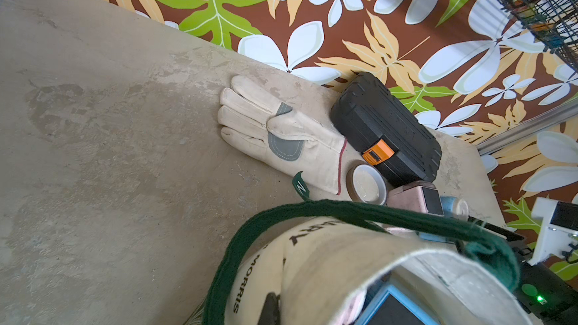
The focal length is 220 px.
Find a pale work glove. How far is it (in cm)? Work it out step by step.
Pixel: (267, 129)
Endpoints: (220, 100), (340, 173)
Size in pixels = √((340 − 220)² + (173 − 100)²) = 140 px
True size ≈ 24.5 cm
Distance from the camera = focal length × true size ÷ size in pixels = 220 × 24.5 ÷ 140 = 38.5 cm
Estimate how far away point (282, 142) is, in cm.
38.9
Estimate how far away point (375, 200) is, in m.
0.447
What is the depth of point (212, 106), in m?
0.367
